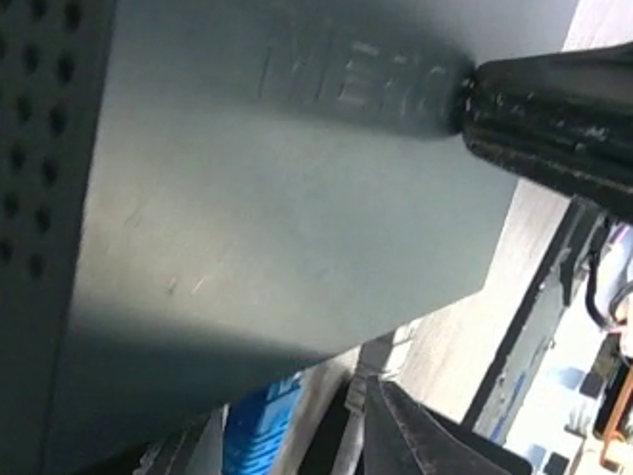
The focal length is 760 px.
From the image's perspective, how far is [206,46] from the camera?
0.261 feet

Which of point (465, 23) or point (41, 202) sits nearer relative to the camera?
point (41, 202)

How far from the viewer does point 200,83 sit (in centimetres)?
8.0

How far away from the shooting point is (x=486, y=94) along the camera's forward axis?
14.5cm

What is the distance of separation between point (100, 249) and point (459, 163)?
0.326ft

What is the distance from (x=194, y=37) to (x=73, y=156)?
1.8 centimetres

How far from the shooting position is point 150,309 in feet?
0.282

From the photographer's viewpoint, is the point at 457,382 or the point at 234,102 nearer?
the point at 234,102

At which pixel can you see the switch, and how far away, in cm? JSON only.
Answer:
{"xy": [265, 156], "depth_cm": 9.6}

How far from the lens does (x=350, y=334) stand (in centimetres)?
14.0

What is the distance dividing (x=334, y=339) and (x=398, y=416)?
2.5cm

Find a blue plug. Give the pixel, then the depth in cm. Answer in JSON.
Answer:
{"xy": [254, 447], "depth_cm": 14.2}

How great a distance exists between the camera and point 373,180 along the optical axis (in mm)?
126

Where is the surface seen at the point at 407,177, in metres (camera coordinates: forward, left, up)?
(0.138, -0.016, 0.011)

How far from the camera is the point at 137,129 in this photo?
75 mm

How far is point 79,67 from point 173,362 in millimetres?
39

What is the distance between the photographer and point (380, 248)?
13.8 cm

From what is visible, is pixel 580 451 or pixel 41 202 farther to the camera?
pixel 580 451

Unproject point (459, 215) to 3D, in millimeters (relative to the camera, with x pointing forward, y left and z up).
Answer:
(170, -32, 5)
